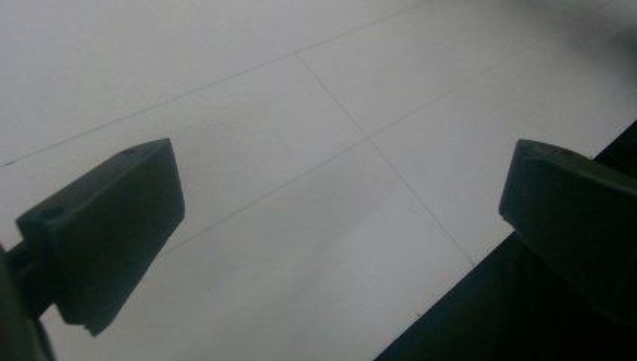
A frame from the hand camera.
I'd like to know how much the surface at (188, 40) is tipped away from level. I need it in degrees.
0°

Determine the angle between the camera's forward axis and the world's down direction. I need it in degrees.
28°

